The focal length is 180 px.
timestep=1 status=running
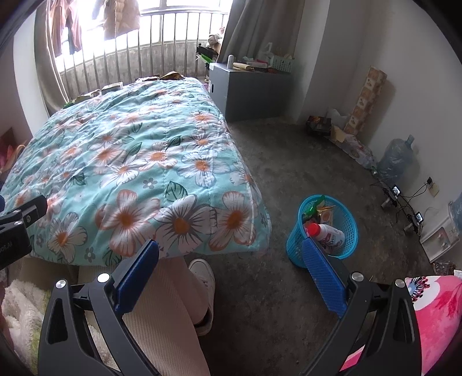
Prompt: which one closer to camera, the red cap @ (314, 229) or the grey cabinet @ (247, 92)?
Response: The red cap is nearer.

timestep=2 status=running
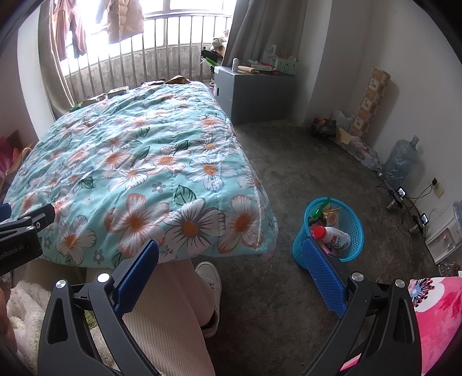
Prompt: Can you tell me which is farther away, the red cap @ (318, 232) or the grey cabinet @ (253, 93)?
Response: The grey cabinet is the more distant one.

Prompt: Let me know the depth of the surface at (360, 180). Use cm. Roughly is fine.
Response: It's 103 centimeters away.

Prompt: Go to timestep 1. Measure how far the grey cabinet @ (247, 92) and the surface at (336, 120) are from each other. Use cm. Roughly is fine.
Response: Roughly 86 centimeters in a straight line.

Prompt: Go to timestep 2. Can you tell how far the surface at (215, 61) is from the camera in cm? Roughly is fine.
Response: That's 154 centimeters.

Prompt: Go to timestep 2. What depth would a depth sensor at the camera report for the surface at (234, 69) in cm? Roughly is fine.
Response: About 105 centimeters.

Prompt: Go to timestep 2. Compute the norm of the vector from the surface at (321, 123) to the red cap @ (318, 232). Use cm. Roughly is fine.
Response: Approximately 113 centimeters.

